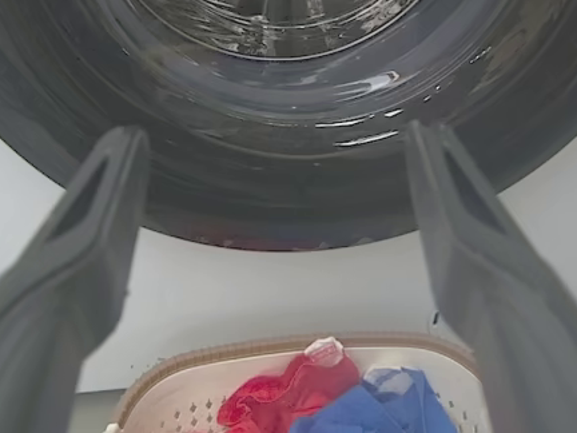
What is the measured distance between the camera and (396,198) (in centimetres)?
49.9

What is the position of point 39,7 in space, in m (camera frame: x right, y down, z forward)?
(-0.159, -0.132, 0.402)

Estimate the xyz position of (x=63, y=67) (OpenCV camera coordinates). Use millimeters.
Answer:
(-149, -97, 423)

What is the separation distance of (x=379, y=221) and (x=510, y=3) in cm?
18.9

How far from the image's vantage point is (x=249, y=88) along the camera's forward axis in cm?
50.0

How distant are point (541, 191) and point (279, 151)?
247 mm

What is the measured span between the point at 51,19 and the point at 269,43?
0.160 metres

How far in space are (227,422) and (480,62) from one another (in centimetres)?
35.2

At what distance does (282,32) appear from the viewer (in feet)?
1.604

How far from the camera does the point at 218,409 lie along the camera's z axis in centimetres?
58.3

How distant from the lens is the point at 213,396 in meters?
0.576

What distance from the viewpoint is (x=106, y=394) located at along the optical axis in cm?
68.7

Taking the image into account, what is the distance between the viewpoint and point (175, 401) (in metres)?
0.562

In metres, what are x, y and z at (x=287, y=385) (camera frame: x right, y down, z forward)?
(-0.001, 0.134, 0.559)

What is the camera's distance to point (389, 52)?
19.85 inches

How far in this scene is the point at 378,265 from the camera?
0.607m
